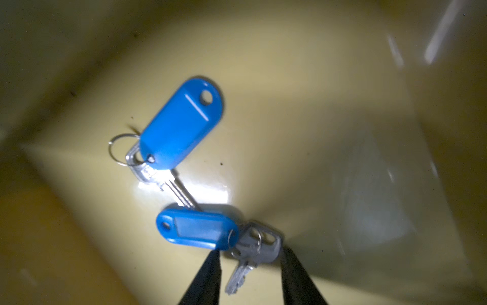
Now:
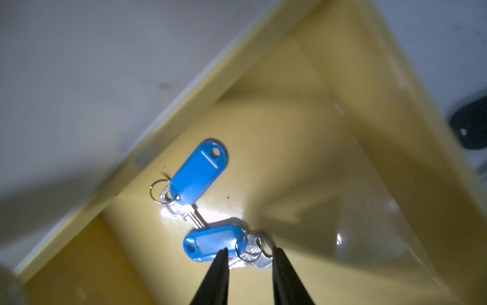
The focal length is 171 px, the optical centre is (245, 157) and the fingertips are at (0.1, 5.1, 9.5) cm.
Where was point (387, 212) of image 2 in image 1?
[418, 187]
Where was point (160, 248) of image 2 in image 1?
[129, 224]
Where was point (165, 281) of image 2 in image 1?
[137, 264]
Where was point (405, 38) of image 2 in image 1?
out of view
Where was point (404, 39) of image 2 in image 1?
out of view
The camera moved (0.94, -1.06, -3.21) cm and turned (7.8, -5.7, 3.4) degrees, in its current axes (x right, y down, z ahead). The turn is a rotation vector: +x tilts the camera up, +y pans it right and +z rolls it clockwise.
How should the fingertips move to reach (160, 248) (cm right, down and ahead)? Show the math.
Match in image 1: (129, 224)
Lens distortion: small
With the camera's turn undone = (129, 224) rotated by (-7.8, 5.7, -3.4) degrees = (151, 254)
Parallax in x = 151 - 160 = -9 px, too small to triangulate
Estimated depth ~ 14.3 cm
Right of the camera ~ -7.1 cm
Down from the camera ~ 7.1 cm
Offset = (right, down, depth) - fingertips = (-7.1, 7.1, 14.3) - (0.1, 5.1, 9.5) = (-7.2, 2.0, 4.8) cm
If I closed now, would that point be between the fingertips? no
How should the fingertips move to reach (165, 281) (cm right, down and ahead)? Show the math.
Match in image 1: (137, 264)
Lens distortion: small, but non-square pixels can throw off triangulation
Estimated depth ~ 14.5 cm
Right of the camera ~ -6.8 cm
Down from the camera ~ 9.8 cm
Offset = (right, down, depth) - fingertips = (-6.8, 9.8, 14.5) - (0.1, 5.1, 9.5) = (-6.9, 4.7, 5.0) cm
If I closed now, would that point be between the fingertips? no
